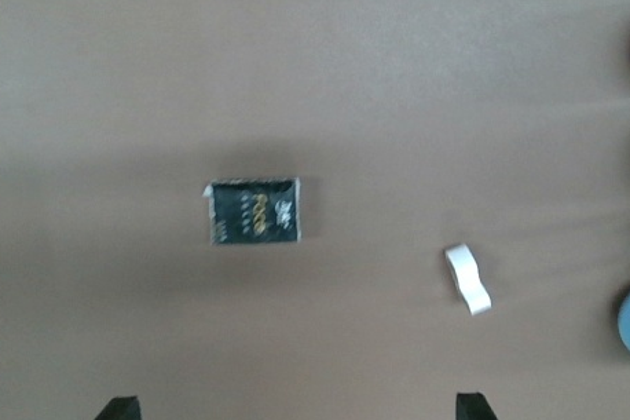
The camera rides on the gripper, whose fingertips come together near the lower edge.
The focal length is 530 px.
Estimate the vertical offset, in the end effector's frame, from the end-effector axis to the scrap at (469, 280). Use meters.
Down by 0.034 meters

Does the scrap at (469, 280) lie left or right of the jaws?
Right

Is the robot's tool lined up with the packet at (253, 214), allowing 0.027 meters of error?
No

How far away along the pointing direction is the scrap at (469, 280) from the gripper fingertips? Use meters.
0.289 meters

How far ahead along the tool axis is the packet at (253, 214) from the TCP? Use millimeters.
282 millimeters

